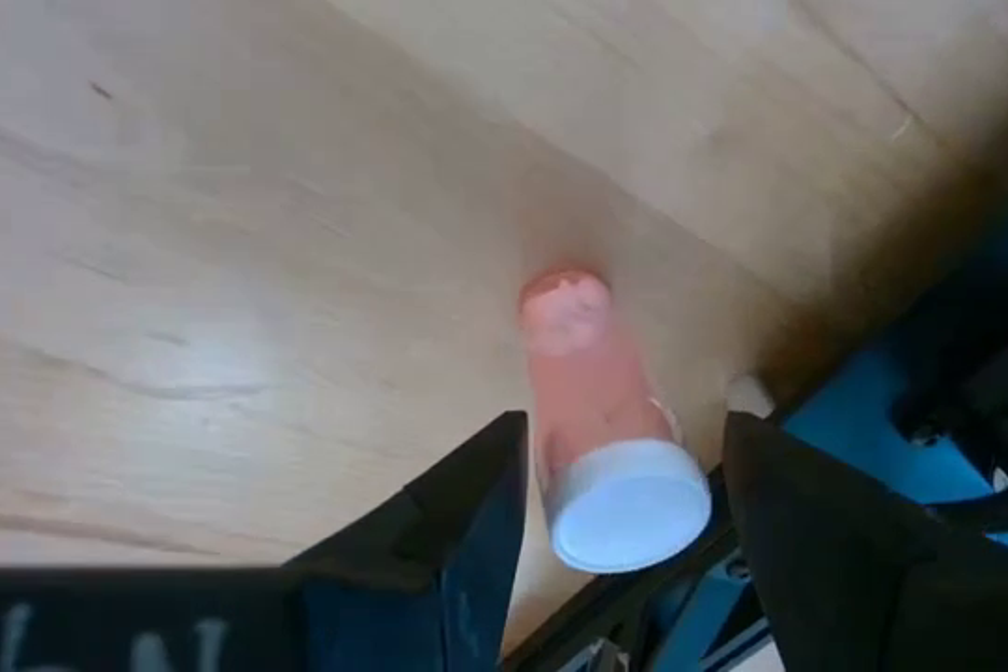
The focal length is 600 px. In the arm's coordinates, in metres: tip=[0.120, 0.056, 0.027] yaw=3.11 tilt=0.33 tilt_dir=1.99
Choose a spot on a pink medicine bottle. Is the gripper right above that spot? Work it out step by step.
Pink medicine bottle: pixel (583, 404)
Where the gripper would land: (635, 435)
Gap right in the image ≈ -0.009 m
Gap up in the image ≈ 0.006 m
Image right, in the arm's axes = (cos(yaw), sin(yaw)) = (cos(3.11), sin(3.11)) = (-1.000, 0.032)
Image up, in the arm's axes = (-sin(yaw), cos(yaw)) = (-0.032, -1.000)
Move = gap right × image right + gap up × image up = -0.009 × (-1.000, 0.032) + 0.006 × (-0.032, -1.000) = (0.009, -0.006) m
Target = tip + move = (0.120, 0.056) + (0.009, -0.006) = (0.129, 0.050) m
Distance to move = √(0.009² + (-0.006)²) = 0.011 m
Lined up (within 0.02 m)? 0.011 < 0.02, so yes
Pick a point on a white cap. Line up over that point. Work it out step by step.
White cap: pixel (628, 512)
Where the gripper would land: (635, 435)
Gap right in the image ≈ -0.005 m
Gap up in the image ≈ 0.004 m
Image right, in the arm's axes = (cos(yaw), sin(yaw)) = (cos(3.11), sin(3.11)) = (-1.000, 0.032)
Image up, in the arm's axes = (-sin(yaw), cos(yaw)) = (-0.032, -1.000)
Move = gap right × image right + gap up × image up = -0.005 × (-1.000, 0.032) + 0.004 × (-0.032, -1.000) = (0.005, -0.004) m
Target = tip + move = (0.120, 0.056) + (0.005, -0.004) = (0.125, 0.052) m
Distance to move = √(0.005² + (-0.004)²) = 0.006 m
Lined up to begin with (within 0.02 m)? 0.006 < 0.02, so yes
